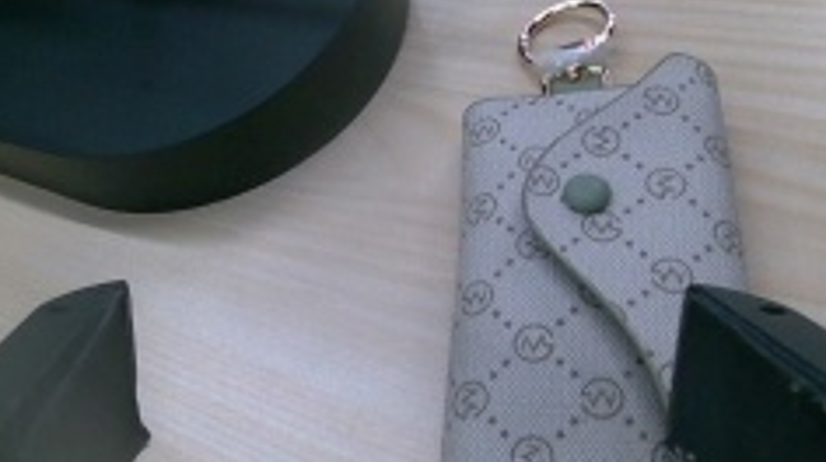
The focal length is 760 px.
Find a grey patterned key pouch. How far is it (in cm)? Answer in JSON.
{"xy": [600, 211], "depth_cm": 16.8}
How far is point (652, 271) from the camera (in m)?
0.158
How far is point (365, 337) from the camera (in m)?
0.199
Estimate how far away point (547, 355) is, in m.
0.161
